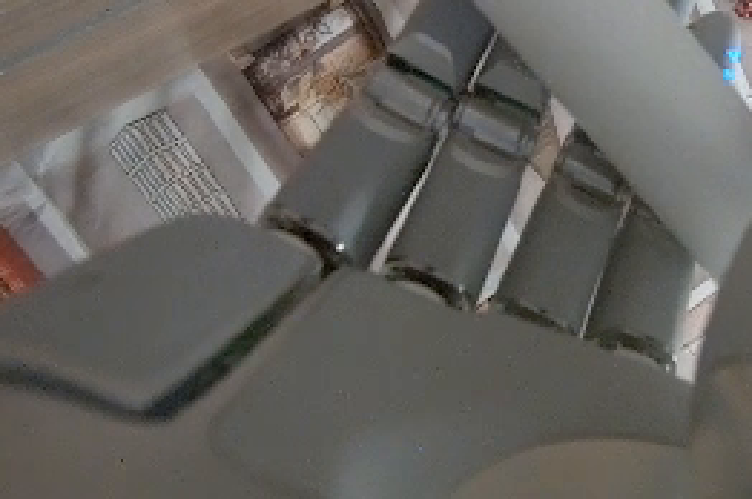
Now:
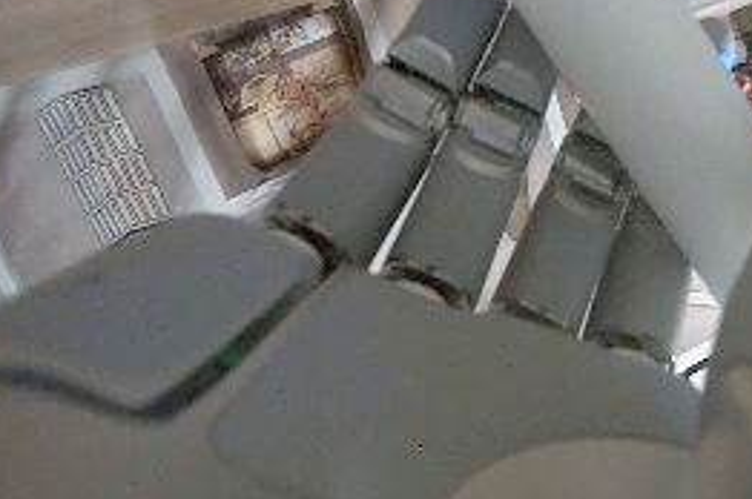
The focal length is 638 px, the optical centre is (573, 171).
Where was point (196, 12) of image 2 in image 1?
[230, 30]
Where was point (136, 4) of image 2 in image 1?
[176, 35]
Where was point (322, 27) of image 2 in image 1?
[343, 19]
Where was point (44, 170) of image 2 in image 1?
[124, 196]
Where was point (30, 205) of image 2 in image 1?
[118, 228]
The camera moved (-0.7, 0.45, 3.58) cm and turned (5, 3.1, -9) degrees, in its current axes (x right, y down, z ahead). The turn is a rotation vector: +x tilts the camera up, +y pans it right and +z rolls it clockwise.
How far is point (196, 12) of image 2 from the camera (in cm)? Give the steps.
Match in image 1: (230, 30)
Lens distortion: small, but non-square pixels can throw off triangulation
Estimated depth ≈ 51.6 cm
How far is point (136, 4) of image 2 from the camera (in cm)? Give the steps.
Match in image 1: (176, 35)
Lens distortion: small, but non-square pixels can throw off triangulation
Estimated depth ≈ 44.6 cm
